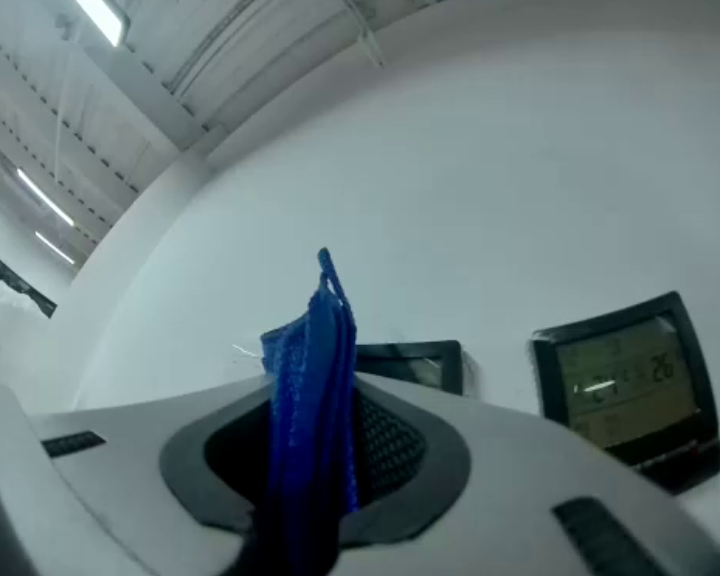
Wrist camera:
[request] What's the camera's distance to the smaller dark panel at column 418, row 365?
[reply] 0.11 m
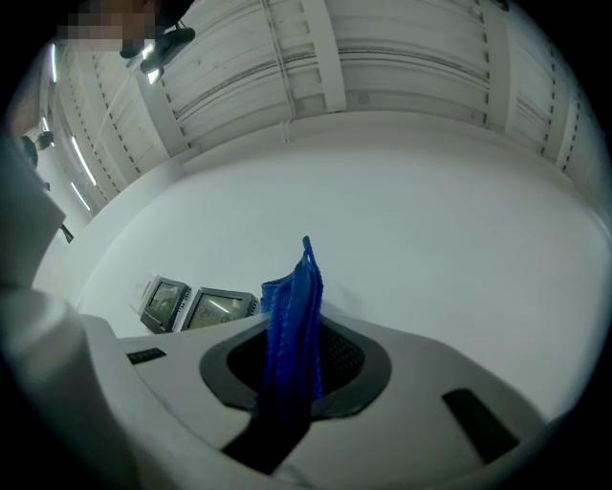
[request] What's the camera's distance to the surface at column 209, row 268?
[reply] 0.19 m
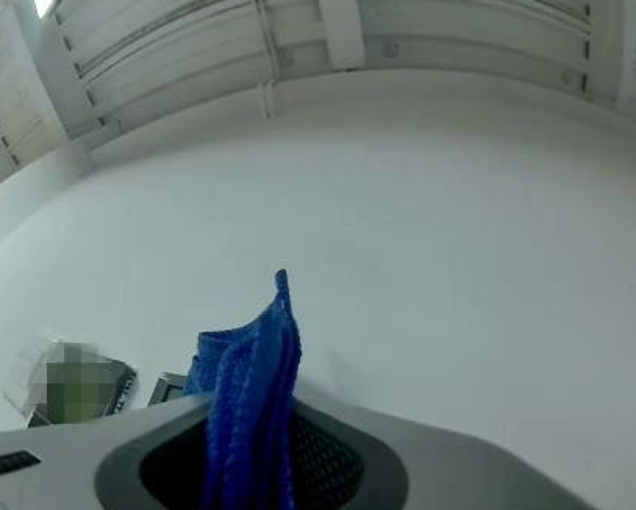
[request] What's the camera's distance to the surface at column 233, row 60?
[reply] 1.07 m
